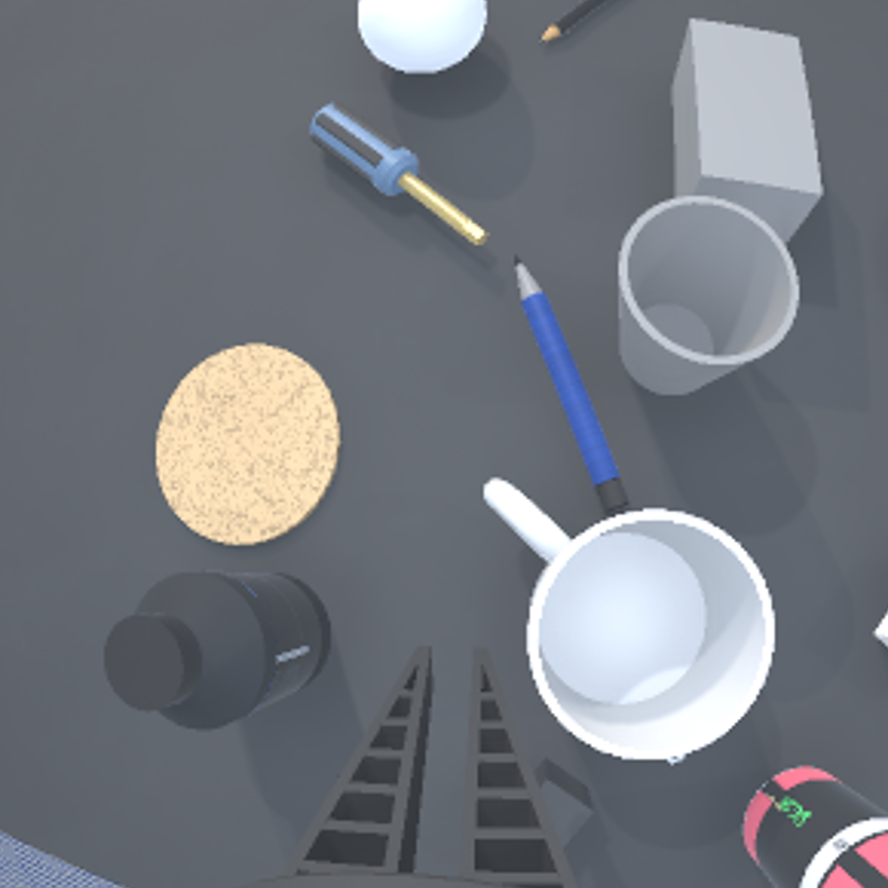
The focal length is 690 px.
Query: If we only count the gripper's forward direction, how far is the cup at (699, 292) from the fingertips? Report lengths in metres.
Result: 0.162 metres
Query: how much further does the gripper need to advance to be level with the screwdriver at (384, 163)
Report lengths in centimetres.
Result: 20.0 centimetres
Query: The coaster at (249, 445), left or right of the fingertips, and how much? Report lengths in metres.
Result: Left 0.105 metres
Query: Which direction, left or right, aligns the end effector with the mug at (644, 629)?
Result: Right
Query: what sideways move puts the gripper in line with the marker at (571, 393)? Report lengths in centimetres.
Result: Right 4.2 centimetres
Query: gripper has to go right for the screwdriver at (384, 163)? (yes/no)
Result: No
